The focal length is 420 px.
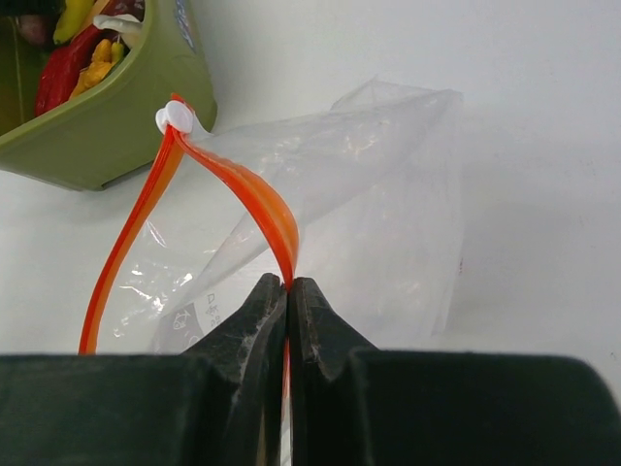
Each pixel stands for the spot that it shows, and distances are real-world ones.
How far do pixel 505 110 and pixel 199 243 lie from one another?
34.6cm

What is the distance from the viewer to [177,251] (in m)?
0.471

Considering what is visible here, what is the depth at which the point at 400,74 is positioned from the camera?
1.507 feet

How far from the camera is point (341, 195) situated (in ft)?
1.421

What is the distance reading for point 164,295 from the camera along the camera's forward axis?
18.31 inches

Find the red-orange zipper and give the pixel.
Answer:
(251, 199)

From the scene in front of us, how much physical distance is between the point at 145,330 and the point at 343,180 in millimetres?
277

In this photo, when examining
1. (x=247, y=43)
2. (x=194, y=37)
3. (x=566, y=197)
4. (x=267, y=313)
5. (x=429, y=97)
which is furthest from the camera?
(x=247, y=43)

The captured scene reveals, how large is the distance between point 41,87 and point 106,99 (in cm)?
26.0

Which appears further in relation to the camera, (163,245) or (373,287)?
(163,245)

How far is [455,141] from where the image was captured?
0.426 meters

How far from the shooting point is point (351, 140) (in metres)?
0.451

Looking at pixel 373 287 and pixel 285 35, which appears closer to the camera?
pixel 373 287

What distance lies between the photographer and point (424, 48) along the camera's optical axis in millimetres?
458

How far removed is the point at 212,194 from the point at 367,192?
0.173 m

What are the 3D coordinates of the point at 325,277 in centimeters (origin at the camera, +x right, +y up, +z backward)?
(1.4, -4.3, -41.2)

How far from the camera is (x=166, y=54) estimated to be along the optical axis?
14.96 inches

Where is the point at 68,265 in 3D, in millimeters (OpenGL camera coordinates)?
(-310, -42, -520)
